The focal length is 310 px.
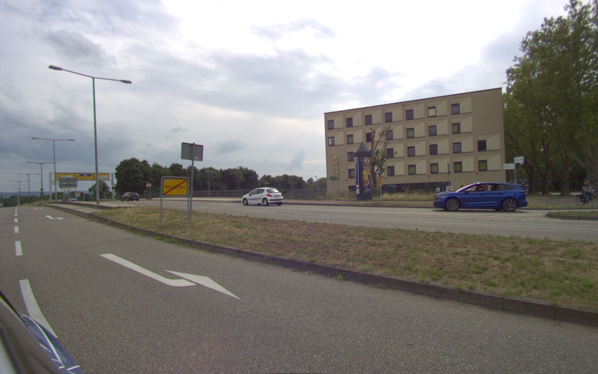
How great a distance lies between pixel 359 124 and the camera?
5055cm

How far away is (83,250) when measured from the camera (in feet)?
26.1

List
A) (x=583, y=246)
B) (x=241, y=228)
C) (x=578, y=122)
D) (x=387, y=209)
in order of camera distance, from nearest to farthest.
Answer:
1. (x=583, y=246)
2. (x=241, y=228)
3. (x=387, y=209)
4. (x=578, y=122)

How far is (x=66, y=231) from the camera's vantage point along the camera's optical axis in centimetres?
1225

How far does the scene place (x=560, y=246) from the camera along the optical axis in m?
5.45

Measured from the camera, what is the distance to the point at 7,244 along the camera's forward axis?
9.31m

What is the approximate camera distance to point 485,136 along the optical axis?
43544 mm

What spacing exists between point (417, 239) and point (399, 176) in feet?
144

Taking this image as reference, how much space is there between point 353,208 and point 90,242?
15653 mm

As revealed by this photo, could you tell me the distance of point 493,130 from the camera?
43.1 metres

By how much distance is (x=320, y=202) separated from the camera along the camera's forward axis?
93.3 ft

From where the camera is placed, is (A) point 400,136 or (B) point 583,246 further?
(A) point 400,136

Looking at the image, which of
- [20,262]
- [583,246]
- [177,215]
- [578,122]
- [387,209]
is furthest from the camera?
[578,122]

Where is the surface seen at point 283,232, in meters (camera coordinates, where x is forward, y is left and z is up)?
(8.47, 0.30, -1.25)

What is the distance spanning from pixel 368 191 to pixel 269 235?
861 inches

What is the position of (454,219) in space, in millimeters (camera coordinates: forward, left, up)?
(12266, -6315, -1284)

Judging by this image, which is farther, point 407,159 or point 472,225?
point 407,159

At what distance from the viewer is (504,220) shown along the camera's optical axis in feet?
37.6

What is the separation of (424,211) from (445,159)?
105 ft

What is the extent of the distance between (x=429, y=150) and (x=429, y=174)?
140 inches

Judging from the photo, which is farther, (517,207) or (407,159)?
(407,159)

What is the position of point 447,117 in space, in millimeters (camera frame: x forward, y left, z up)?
(45370, -22378, 9634)

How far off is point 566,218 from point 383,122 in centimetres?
3868
